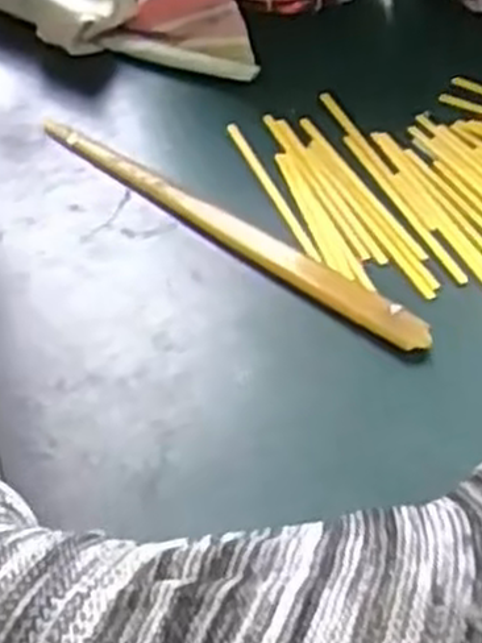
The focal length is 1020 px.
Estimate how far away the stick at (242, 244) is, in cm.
44.8
